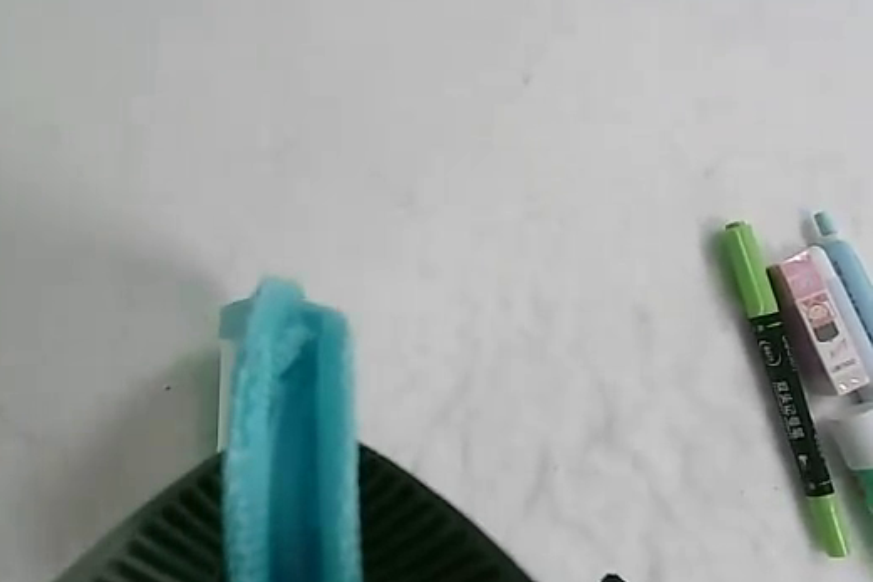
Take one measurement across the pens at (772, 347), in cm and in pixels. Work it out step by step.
True size: about 13.4 cm
Edge pixels: (731, 223), (841, 556)
Size in the image = sqrt((841 - 731)^2 + (556 - 223)^2) = 351 px
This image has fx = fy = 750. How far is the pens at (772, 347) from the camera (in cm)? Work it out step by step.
Depth = focal length * true size / size in the image = 750 * 13.4 / 351 = 28.6 cm
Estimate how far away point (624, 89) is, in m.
0.31
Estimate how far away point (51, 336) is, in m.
0.29
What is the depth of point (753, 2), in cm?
32.1
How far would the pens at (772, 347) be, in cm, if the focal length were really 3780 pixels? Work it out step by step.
Depth = focal length * true size / size in the image = 3780 * 13.4 / 351 = 144.3 cm
